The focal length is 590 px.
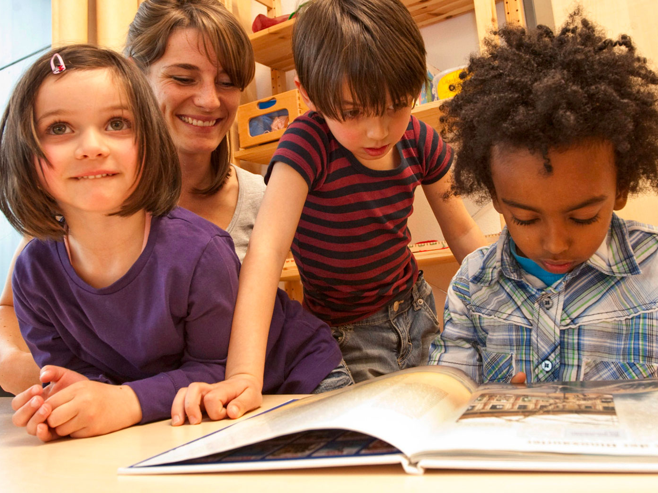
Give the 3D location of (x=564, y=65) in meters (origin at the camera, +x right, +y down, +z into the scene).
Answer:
(0.30, -0.23, 0.74)

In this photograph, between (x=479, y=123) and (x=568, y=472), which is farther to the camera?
(x=479, y=123)

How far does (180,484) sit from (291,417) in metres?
0.10

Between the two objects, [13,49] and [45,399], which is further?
[13,49]

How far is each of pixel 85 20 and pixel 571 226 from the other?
5.24ft

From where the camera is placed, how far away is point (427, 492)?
32cm

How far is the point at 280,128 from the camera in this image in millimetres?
1922

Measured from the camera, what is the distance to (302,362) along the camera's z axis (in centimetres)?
94

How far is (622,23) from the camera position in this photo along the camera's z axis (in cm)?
103

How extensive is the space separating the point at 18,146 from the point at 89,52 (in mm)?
167

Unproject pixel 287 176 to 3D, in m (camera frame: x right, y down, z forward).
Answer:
(-0.07, -0.11, 0.97)

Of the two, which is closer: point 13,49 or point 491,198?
point 491,198

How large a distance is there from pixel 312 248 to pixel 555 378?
19.2 inches

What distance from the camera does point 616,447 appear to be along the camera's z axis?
33 centimetres

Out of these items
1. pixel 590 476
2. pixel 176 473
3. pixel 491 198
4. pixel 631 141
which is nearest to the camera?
pixel 590 476

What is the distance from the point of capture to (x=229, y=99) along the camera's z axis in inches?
48.3

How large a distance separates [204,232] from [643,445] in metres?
0.66

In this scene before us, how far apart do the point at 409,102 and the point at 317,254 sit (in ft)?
1.11

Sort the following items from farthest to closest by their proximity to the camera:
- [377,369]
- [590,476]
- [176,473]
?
1. [377,369]
2. [176,473]
3. [590,476]

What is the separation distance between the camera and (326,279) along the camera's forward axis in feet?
3.69

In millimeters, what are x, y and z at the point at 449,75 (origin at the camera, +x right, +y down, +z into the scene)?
(337, -476, 1639)

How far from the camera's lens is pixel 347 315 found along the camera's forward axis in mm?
1150

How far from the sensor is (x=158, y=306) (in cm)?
79
